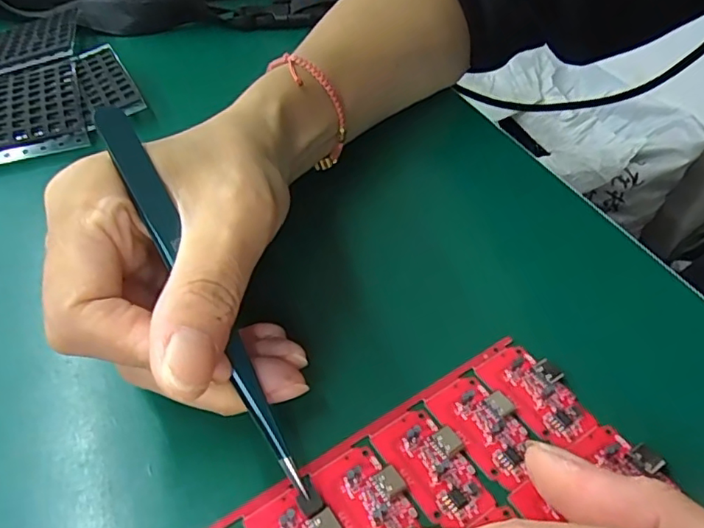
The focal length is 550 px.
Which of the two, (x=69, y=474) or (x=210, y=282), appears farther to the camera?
(x=69, y=474)

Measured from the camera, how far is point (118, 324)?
0.140 metres

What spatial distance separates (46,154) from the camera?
0.908 feet

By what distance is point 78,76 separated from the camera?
316 mm

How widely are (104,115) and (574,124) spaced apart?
84.0 cm

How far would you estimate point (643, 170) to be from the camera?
722 millimetres

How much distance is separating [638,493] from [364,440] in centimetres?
7.4

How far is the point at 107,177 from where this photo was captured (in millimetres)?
154

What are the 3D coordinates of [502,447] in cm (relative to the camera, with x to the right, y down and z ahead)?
(4.6, 5.6, 17.5)

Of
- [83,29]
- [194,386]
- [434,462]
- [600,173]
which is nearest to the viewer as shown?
[194,386]

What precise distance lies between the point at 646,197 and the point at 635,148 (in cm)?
7.0

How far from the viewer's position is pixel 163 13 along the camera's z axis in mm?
389

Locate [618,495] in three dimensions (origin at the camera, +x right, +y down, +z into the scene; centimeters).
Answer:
(6.4, 5.6, 14.1)

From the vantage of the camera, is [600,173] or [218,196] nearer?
[218,196]

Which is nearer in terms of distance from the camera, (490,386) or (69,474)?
(69,474)

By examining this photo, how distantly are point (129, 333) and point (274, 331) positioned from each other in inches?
2.12

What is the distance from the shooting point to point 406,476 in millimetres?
168

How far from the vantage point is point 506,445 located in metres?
0.175

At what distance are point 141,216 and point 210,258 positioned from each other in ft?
0.093

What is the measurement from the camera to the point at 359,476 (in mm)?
167

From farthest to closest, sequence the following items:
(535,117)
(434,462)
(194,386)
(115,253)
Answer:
1. (535,117)
2. (434,462)
3. (115,253)
4. (194,386)

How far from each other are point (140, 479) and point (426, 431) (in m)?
0.089

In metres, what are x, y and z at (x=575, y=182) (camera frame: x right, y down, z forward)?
(0.279, -0.104, 0.711)
